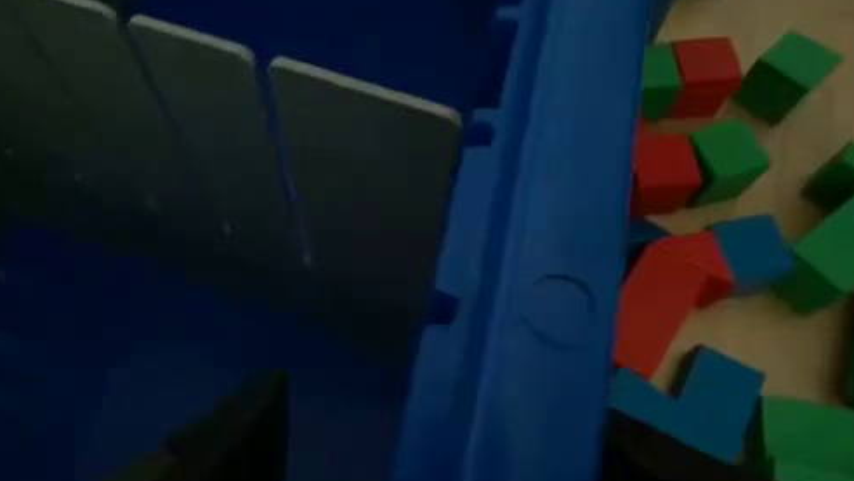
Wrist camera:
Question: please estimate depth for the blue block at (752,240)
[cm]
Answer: The distance between the lens and the blue block at (752,240) is 25.8 centimetres.

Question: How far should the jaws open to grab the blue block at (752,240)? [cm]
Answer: Measured across, the blue block at (752,240) comes to 2.8 centimetres.

